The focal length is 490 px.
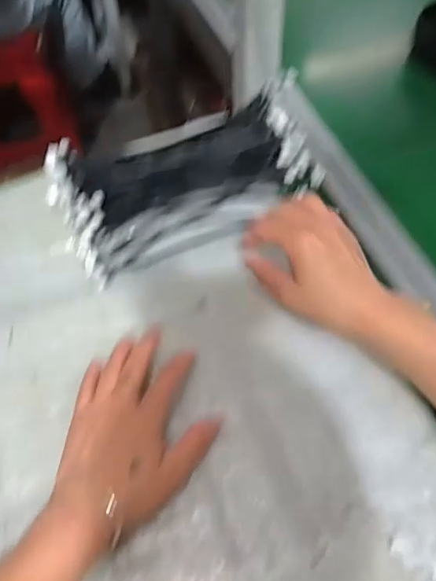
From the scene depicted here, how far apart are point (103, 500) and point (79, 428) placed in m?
0.064

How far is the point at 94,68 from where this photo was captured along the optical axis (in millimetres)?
1926

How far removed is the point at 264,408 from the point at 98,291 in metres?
0.190

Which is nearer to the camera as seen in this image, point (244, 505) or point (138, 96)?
point (244, 505)

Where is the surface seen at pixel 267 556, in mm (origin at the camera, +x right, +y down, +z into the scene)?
(33, 181, 337)

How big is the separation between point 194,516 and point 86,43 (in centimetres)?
192.3

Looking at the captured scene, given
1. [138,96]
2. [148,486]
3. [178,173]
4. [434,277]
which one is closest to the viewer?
[148,486]

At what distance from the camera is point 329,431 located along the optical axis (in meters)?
0.384

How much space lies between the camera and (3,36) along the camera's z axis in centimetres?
135.5

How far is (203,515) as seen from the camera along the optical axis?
354mm

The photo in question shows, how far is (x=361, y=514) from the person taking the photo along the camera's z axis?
35.3 cm

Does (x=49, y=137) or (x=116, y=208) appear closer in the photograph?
(x=116, y=208)

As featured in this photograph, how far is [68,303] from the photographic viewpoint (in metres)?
0.462

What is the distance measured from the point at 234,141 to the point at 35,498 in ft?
1.292

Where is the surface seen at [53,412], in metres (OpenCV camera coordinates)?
(-0.136, 0.101, 0.398)

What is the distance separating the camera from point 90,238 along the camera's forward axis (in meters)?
0.486

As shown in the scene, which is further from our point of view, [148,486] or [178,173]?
[178,173]

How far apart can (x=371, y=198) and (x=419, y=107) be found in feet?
0.946

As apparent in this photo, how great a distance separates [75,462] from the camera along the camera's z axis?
1.141ft

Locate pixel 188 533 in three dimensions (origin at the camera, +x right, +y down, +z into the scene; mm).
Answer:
(-21, 172, 348)

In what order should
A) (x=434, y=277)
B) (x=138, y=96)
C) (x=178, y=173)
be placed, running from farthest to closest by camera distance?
(x=138, y=96)
(x=178, y=173)
(x=434, y=277)

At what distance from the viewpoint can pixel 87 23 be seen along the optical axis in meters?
1.810

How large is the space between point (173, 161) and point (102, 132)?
162.6cm
